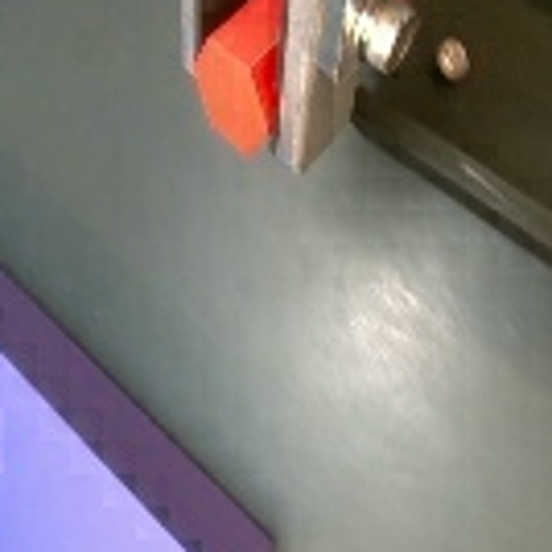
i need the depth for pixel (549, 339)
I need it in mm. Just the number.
231

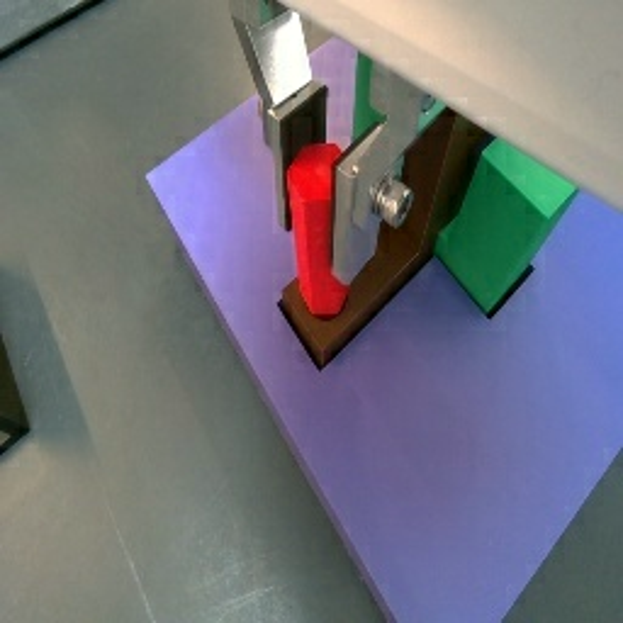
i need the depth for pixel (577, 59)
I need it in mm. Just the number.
53

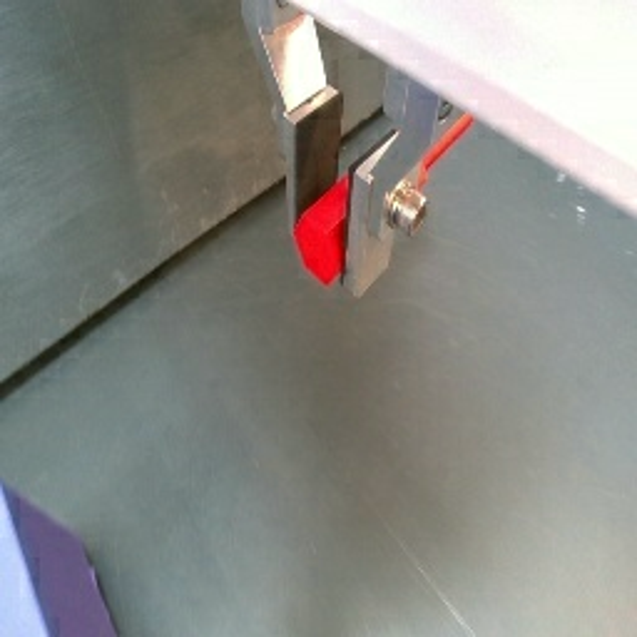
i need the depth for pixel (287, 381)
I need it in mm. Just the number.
187

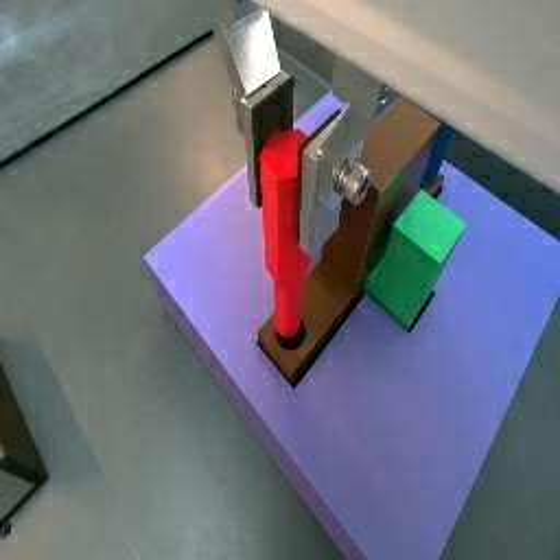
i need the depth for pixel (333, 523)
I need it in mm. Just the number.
191

